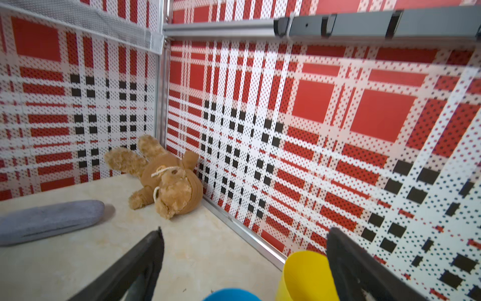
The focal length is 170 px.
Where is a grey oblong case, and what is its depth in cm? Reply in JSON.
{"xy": [77, 214], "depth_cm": 35.4}
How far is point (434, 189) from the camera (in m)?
0.26
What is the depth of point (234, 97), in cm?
46.2
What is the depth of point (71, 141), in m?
0.49
